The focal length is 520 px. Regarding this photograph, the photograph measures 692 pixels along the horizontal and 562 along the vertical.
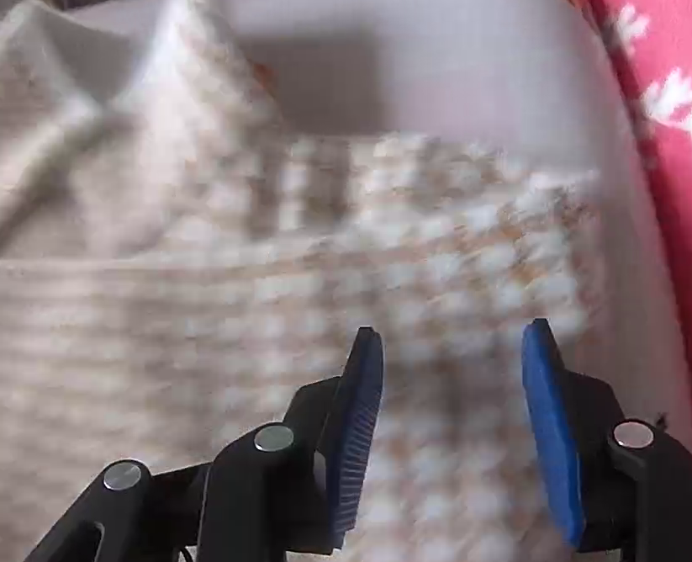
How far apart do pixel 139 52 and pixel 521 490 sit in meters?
0.30

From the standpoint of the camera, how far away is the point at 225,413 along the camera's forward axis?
13.2cm

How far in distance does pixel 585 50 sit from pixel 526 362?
0.469 feet

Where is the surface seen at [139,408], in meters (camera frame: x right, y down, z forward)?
(-0.059, 0.037, 0.136)

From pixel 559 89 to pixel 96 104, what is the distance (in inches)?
8.56

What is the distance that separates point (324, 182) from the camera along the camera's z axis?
0.530 ft

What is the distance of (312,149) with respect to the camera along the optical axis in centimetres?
16.8

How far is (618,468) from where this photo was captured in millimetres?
69

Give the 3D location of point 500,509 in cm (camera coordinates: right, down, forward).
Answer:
(3.3, 5.3, 10.6)

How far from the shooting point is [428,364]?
126 millimetres

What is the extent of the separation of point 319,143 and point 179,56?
0.216 ft

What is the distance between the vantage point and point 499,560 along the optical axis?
0.10 metres

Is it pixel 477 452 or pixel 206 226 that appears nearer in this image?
pixel 477 452

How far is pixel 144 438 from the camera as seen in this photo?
0.432 feet

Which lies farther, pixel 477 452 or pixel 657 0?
pixel 657 0

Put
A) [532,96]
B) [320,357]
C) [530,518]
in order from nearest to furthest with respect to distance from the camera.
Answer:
1. [530,518]
2. [320,357]
3. [532,96]

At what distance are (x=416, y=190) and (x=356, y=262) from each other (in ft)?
0.10

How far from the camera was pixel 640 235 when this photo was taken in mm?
140

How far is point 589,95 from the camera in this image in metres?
0.17

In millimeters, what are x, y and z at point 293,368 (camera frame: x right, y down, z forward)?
(-14, 23, 133)

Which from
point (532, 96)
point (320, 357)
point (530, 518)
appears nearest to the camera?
point (530, 518)

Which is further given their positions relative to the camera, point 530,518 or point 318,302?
point 318,302

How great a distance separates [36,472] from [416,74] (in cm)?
20.1
